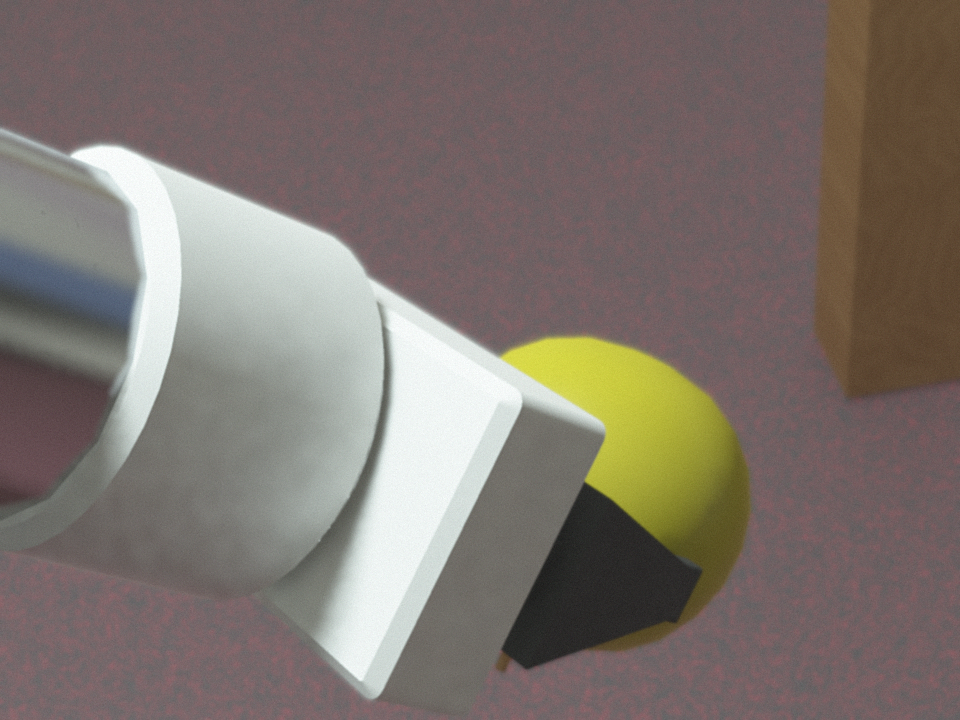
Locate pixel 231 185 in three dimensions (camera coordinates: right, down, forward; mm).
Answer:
(-252, -177, 2041)

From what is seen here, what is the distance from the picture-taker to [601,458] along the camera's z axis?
371 millimetres

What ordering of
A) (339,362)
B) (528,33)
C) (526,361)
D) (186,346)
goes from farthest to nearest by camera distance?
1. (528,33)
2. (526,361)
3. (339,362)
4. (186,346)

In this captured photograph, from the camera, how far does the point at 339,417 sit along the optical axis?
0.317 m

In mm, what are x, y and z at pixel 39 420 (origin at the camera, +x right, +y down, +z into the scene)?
(-63, 9, 289)

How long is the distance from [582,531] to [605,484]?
41 mm

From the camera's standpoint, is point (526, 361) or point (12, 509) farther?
point (526, 361)

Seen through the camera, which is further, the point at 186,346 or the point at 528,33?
the point at 528,33

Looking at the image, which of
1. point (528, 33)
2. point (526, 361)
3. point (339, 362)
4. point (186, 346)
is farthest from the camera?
point (528, 33)

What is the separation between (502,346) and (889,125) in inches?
17.03

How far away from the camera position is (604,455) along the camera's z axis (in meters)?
0.371

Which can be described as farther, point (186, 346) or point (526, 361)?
point (526, 361)

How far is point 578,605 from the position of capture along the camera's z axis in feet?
1.102

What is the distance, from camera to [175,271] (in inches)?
11.72

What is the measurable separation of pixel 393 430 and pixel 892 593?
1286mm

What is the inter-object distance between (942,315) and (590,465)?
1.411 m

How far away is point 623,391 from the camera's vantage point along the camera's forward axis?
1.244ft

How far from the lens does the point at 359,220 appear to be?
1.979m

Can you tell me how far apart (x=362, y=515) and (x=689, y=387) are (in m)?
0.094

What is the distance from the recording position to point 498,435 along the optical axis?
0.308 m

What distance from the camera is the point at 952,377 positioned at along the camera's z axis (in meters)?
1.729

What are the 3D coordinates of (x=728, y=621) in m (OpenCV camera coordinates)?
(0.191, 0.201, 1.544)
